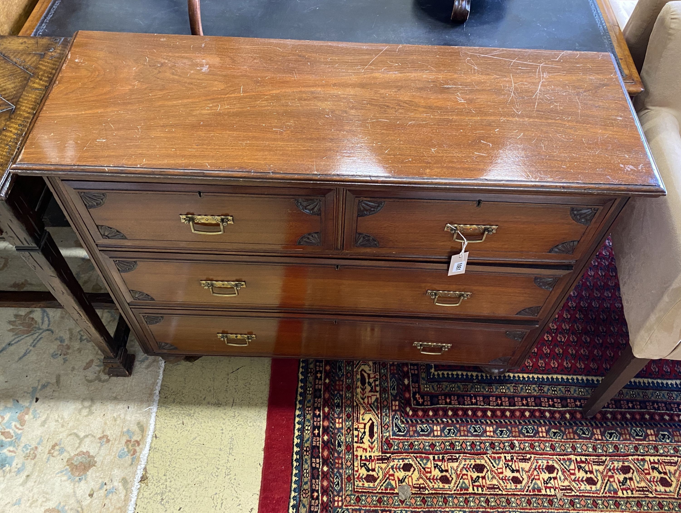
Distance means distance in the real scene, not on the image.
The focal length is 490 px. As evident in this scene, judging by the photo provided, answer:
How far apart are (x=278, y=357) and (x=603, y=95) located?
1066 millimetres

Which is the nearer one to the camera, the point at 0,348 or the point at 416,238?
the point at 416,238

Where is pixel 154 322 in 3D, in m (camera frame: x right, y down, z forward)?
(-0.50, 0.18, 1.32)

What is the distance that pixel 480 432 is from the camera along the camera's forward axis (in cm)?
145

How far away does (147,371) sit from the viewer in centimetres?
154

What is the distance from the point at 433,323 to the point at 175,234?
67cm

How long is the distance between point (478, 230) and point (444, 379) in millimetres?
695

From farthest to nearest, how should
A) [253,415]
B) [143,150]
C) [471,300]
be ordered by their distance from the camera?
1. [253,415]
2. [471,300]
3. [143,150]

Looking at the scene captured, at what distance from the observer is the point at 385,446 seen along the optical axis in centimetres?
142

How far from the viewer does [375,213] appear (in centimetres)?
98

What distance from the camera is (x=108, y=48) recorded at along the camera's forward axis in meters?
1.07

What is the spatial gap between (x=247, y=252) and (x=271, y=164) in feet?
0.87

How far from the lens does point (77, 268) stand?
68.1 inches

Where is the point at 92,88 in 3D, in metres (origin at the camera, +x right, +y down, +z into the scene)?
(-0.50, -0.34, 0.99)

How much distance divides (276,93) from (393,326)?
2.16 feet

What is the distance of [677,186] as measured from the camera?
112 cm

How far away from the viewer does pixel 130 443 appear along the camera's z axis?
1.41m

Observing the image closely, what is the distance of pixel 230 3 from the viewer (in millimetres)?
1364

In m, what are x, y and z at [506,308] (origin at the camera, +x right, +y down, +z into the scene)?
(0.41, 0.13, 1.22)

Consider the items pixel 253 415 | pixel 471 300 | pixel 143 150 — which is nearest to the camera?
pixel 143 150

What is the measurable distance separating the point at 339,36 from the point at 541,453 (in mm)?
1294

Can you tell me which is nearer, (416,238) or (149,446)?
(416,238)
